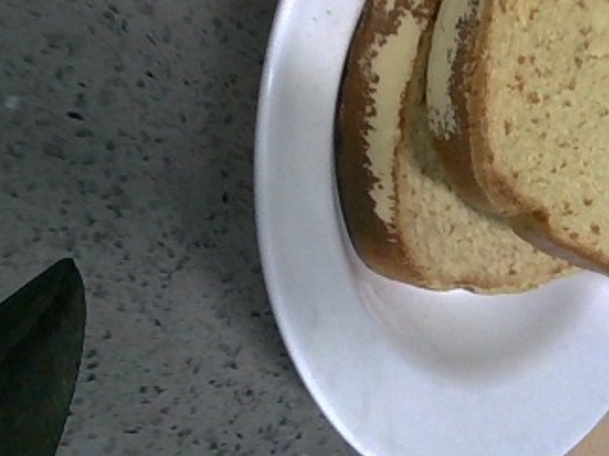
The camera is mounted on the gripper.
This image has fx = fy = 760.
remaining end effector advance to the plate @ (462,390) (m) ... 0.074
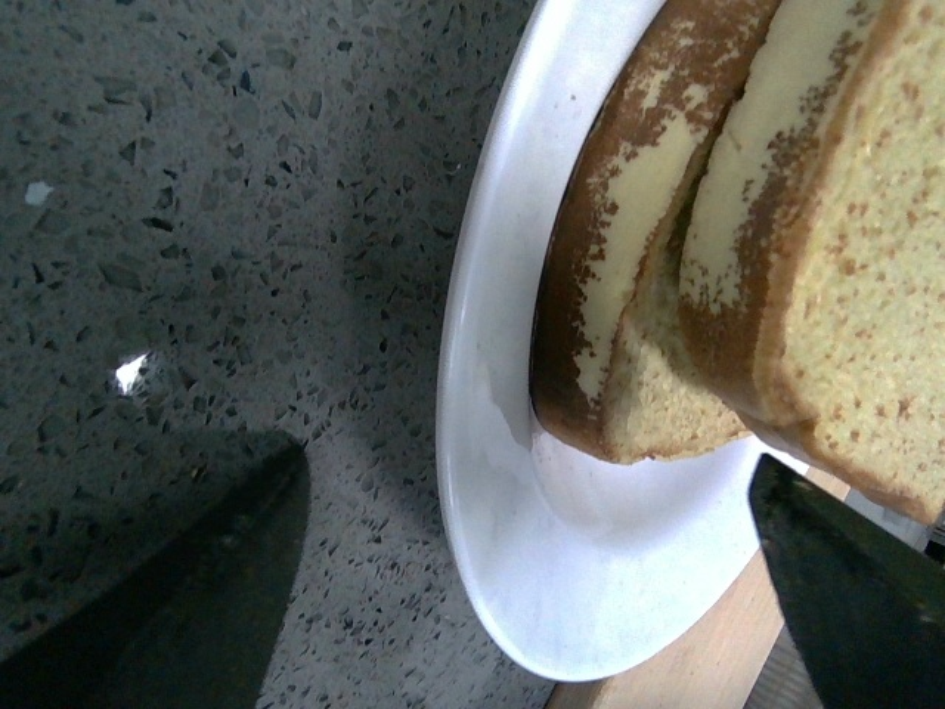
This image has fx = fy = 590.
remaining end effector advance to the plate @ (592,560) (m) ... 0.020
